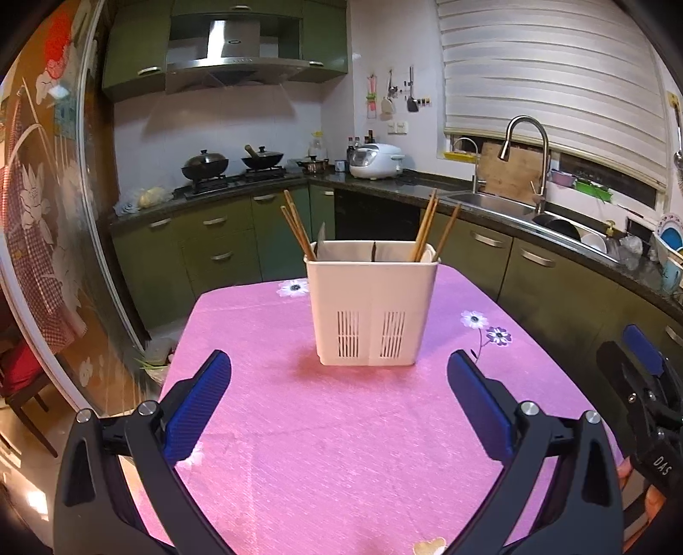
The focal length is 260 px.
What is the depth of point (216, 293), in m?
0.517
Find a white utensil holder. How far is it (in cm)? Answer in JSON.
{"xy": [370, 310], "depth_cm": 29.2}
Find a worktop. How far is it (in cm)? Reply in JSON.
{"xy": [341, 448], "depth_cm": 23.8}
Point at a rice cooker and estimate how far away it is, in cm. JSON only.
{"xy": [376, 160], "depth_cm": 133.9}
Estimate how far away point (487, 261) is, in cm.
81.6
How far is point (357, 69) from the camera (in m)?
1.538
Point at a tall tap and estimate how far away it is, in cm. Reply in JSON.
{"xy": [545, 158], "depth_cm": 78.0}
